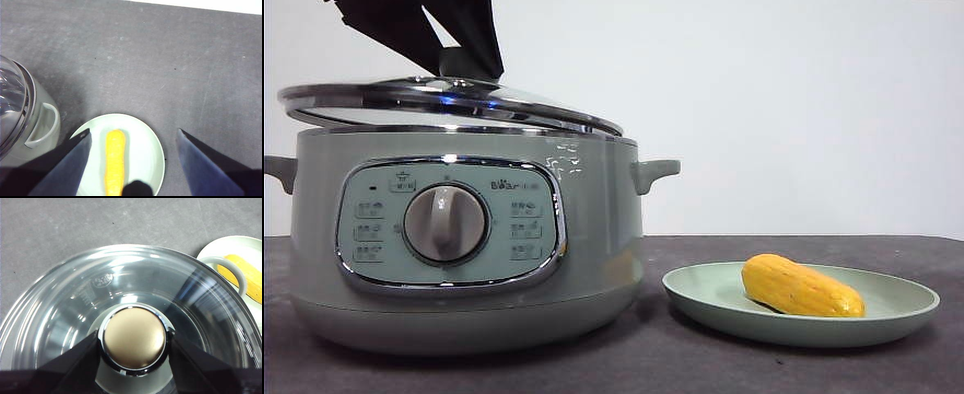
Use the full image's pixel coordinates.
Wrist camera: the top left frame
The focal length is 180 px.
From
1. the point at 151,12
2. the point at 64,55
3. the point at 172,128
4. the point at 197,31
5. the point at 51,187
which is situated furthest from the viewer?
the point at 151,12

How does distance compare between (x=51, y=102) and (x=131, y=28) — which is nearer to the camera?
(x=51, y=102)

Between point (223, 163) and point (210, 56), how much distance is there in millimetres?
496

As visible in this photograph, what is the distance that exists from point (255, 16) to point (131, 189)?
0.666 m

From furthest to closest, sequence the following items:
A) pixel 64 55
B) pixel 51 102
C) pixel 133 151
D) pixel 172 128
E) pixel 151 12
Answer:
pixel 151 12, pixel 64 55, pixel 172 128, pixel 133 151, pixel 51 102

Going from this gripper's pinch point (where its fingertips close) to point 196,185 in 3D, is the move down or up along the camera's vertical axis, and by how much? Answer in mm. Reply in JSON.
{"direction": "down", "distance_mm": 22}

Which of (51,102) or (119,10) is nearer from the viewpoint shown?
(51,102)

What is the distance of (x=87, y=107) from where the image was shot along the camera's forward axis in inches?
17.32

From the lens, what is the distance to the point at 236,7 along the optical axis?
619 mm

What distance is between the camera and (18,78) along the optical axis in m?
0.346

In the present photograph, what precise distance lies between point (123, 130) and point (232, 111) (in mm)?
259

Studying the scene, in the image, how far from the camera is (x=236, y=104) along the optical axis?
1.462 feet

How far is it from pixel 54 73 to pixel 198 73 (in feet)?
1.258

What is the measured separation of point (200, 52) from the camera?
0.533 m

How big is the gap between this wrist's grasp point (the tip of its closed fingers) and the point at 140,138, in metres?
0.266

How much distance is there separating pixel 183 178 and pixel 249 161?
14.2cm

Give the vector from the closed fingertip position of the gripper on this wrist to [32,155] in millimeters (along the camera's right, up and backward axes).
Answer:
(-163, -67, -163)

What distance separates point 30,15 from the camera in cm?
61.9

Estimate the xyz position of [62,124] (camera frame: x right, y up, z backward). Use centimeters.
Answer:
(-16.3, -6.1, -41.8)

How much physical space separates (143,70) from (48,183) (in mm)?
441

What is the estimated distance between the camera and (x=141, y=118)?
426 millimetres

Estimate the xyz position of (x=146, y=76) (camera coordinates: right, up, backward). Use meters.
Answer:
(0.033, 0.054, -0.488)

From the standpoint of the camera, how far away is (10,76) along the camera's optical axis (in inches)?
14.19

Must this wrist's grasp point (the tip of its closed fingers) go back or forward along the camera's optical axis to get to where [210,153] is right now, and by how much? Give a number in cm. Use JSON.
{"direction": "back", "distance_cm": 4.0}

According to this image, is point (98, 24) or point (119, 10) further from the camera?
point (119, 10)

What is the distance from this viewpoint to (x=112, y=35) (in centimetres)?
56.9

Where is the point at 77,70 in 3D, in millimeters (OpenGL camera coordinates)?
(-154, 72, -497)
